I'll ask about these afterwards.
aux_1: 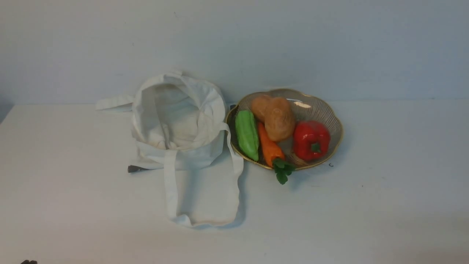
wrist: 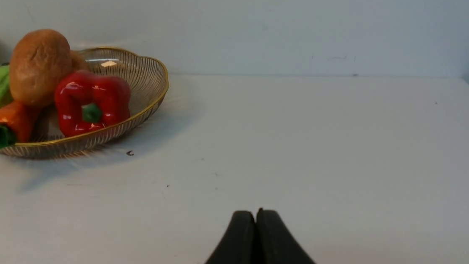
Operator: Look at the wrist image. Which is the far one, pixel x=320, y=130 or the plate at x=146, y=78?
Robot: The plate at x=146, y=78.
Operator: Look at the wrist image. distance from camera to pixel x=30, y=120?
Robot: Around 40.0 cm.
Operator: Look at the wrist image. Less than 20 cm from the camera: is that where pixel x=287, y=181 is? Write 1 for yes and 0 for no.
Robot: 0
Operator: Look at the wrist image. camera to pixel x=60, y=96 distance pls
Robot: Around 38.4 cm.
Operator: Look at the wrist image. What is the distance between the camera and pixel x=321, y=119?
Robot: Around 45.8 cm.
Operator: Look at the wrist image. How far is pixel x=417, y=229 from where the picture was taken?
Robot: Around 30.6 cm.
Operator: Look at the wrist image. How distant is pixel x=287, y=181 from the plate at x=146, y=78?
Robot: Around 25.2 cm.
